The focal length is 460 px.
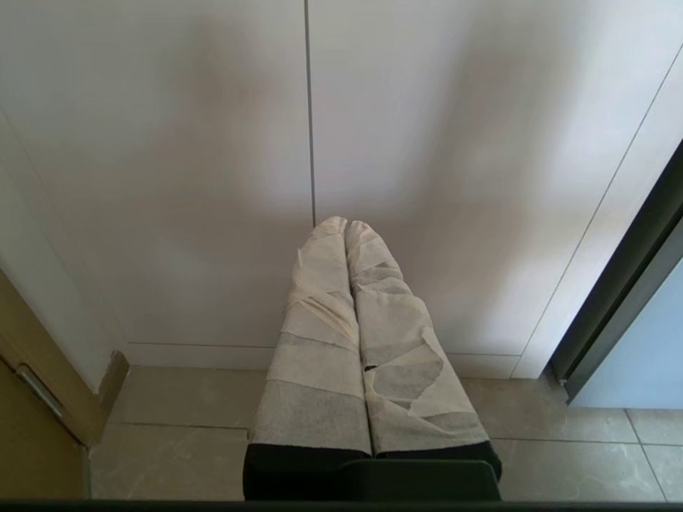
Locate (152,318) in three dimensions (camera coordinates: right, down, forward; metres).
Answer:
(-0.424, 0.141, 1.002)

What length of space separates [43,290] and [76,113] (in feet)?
1.157

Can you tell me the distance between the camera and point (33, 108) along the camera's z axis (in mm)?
633

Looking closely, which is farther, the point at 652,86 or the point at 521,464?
the point at 521,464

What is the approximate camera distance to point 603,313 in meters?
0.939

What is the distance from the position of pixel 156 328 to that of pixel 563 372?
0.941 m

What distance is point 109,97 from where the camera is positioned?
0.625m

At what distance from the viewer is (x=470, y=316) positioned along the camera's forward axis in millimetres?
978

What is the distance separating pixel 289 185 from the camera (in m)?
0.740

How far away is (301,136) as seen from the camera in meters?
0.675

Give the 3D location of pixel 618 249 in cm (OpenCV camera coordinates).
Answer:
(49.9, -1.1, 87.5)

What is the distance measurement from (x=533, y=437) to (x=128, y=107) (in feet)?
3.383

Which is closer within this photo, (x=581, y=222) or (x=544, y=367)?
(x=581, y=222)

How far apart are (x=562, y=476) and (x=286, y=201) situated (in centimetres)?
80.6

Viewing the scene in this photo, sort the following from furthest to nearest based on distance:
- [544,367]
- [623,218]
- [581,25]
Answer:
[544,367] → [623,218] → [581,25]

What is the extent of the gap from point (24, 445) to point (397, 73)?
0.839 m

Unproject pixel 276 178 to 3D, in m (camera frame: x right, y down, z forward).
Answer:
(-0.105, -0.122, 0.731)

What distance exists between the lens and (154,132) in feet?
2.187

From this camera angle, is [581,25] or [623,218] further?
[623,218]

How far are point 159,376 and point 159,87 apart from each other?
2.541ft

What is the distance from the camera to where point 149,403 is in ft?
3.539

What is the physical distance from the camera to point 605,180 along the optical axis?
0.738m

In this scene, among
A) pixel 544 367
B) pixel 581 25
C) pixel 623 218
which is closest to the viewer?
pixel 581 25
